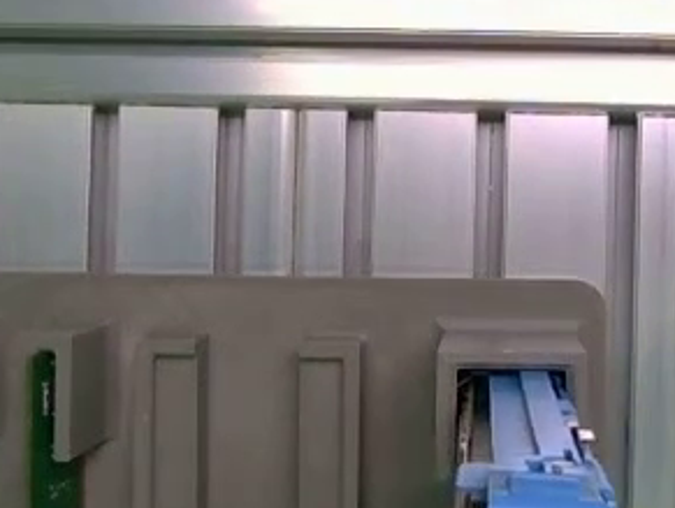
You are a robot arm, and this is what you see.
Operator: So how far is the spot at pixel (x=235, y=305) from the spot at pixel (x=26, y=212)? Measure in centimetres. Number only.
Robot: 7.3
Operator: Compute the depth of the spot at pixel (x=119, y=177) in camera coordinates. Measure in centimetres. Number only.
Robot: 29.1
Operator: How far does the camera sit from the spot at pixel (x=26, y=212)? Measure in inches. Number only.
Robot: 11.7
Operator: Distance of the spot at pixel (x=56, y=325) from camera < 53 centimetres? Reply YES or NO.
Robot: YES.
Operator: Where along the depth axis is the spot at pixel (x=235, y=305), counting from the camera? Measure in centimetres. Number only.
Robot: 27.9
